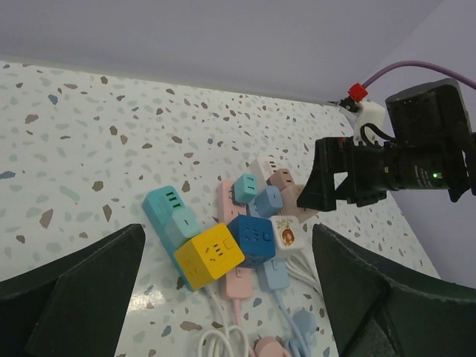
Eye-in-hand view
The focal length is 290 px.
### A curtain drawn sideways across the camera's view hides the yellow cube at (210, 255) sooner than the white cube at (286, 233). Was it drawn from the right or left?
left

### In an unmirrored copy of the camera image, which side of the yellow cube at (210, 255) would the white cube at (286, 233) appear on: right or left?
right

